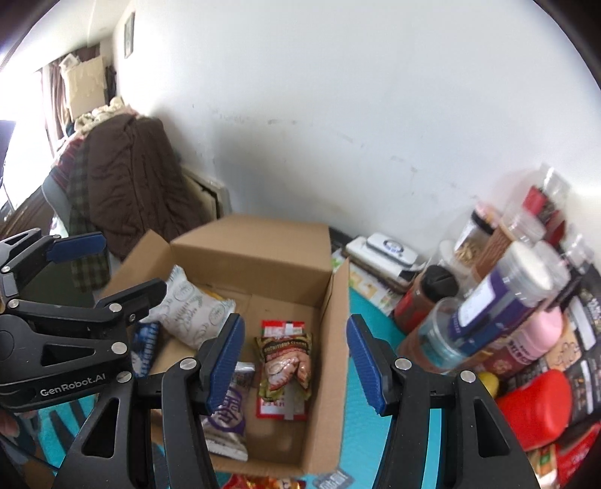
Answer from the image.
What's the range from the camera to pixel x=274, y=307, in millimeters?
around 332 millimeters
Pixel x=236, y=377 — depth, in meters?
around 0.23 meters
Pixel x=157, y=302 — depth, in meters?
around 0.12 meters
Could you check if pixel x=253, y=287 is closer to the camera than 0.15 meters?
no
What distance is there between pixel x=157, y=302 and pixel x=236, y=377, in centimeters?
around 16 centimeters
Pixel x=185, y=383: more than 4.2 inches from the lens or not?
no
